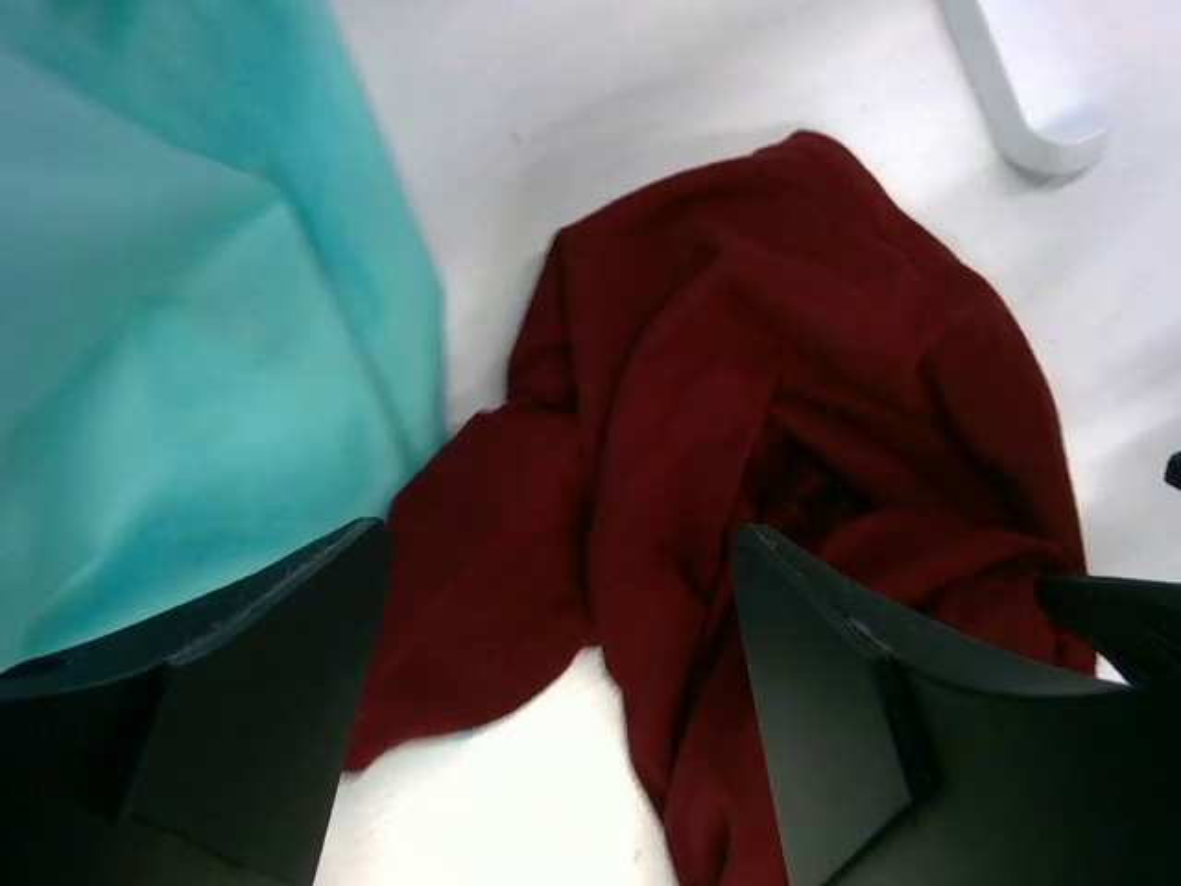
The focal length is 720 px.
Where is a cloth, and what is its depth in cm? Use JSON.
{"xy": [751, 346], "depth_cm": 27.5}
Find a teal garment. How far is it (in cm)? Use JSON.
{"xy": [224, 340], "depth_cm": 23.8}
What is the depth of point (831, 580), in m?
0.108
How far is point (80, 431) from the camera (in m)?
0.220
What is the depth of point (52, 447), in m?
0.212
